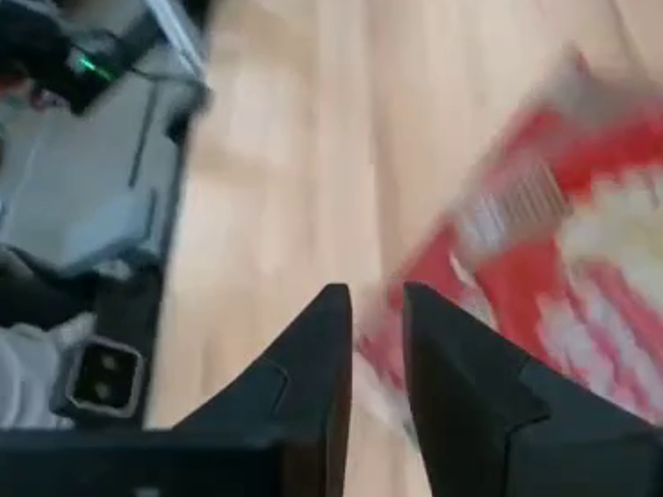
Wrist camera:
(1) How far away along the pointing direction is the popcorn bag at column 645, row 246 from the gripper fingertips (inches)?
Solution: 2.9 inches.
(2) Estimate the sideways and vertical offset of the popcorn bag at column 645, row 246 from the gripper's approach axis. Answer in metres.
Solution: Right 0.092 metres, down 0.023 metres.
